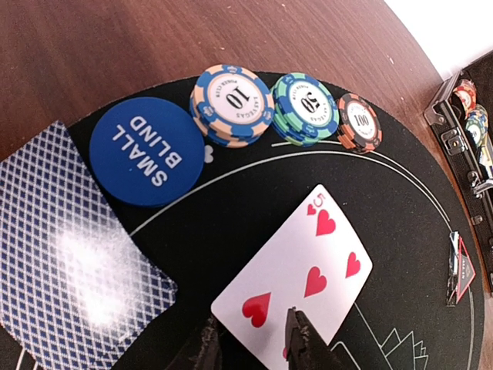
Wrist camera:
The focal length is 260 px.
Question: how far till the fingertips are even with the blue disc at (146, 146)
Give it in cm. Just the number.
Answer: 3.4

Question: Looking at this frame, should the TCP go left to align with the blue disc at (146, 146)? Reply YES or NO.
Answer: YES

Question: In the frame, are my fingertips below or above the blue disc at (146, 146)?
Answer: below

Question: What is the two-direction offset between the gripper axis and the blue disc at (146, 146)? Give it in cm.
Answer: left by 4.3 / up by 6.1

